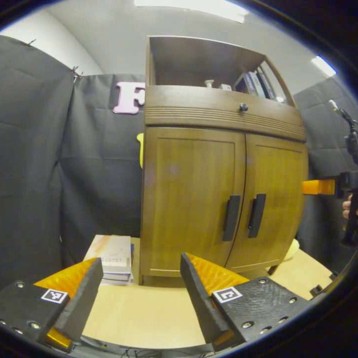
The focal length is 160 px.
depth gap the surface at [244, 91] vs the small round knob at [243, 107] (cm):
22.4
camera depth of the cabinet at [220, 199] (cm):
43.7
the drawer at [220, 112] depth (cm):
41.2
more remote of the surface at [45, 115] and the surface at [92, 130]:
surface at [92, 130]
dist the drawer at [220, 112] to the cabinet at [220, 199] (cm):
27.7
measured depth of the surface at [210, 241] (cm):
44.8
